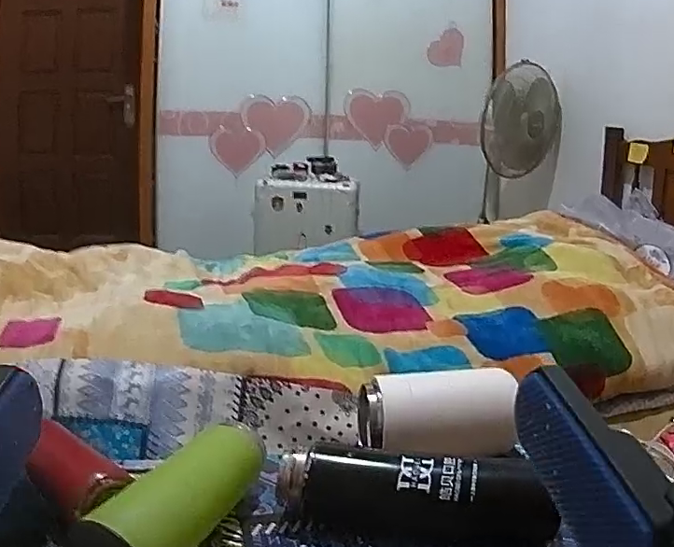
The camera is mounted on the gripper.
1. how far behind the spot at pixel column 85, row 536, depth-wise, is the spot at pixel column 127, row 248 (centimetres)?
88.6 centimeters
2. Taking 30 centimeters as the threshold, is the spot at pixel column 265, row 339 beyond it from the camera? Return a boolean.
true
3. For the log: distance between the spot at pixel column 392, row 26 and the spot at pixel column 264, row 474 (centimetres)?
215.8 centimeters
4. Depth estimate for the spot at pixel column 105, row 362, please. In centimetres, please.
66.1 centimeters
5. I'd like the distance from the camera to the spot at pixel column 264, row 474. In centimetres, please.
47.7 centimeters
